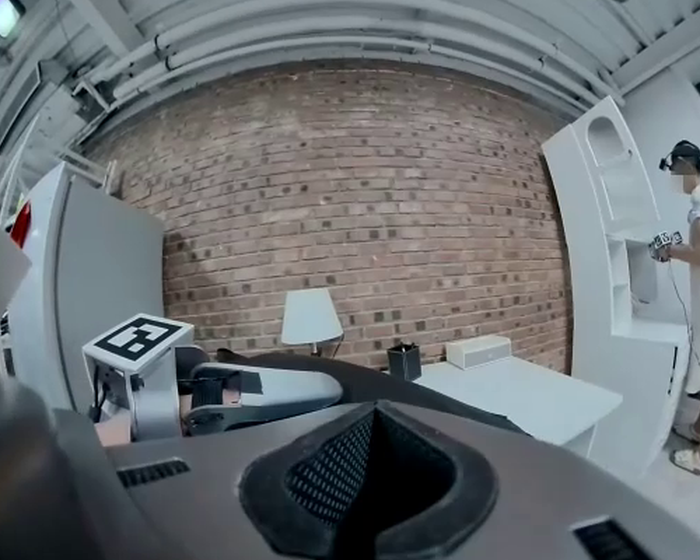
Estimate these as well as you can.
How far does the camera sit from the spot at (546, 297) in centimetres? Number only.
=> 88.8
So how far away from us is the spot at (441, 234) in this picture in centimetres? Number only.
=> 91.1
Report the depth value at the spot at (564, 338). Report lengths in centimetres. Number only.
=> 86.7
